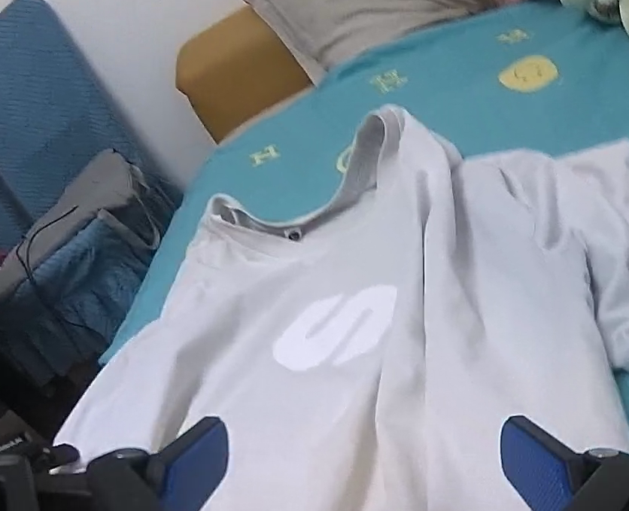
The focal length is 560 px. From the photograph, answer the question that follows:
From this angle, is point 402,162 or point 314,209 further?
point 314,209

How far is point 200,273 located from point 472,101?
0.336 metres

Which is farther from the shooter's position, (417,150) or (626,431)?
(417,150)

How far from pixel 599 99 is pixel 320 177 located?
29.9cm

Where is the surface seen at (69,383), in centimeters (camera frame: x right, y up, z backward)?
(-52.7, -26.2, -109.5)

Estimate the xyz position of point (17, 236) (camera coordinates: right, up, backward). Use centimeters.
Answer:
(-78.4, 6.0, -133.2)

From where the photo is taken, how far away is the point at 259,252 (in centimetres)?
51.7

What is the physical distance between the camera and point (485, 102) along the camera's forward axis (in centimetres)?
55.8

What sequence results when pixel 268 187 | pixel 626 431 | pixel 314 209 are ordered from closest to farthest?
pixel 626 431 < pixel 314 209 < pixel 268 187

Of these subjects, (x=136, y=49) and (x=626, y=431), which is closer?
(x=626, y=431)

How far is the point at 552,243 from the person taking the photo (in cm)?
30.4

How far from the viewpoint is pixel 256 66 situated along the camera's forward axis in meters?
1.003

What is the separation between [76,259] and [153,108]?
44.6cm

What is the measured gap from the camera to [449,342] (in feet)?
0.936

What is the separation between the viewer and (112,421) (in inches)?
16.58

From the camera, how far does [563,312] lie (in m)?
0.254

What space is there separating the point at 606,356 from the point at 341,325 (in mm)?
178

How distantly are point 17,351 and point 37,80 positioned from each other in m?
0.619

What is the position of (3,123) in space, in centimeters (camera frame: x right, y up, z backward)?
(-77.4, 33.4, -121.2)

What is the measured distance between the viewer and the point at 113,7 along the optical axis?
1109 mm

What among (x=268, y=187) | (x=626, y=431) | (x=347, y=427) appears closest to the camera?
(x=626, y=431)

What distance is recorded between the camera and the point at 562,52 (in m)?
0.571

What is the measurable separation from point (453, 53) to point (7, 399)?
0.860 meters
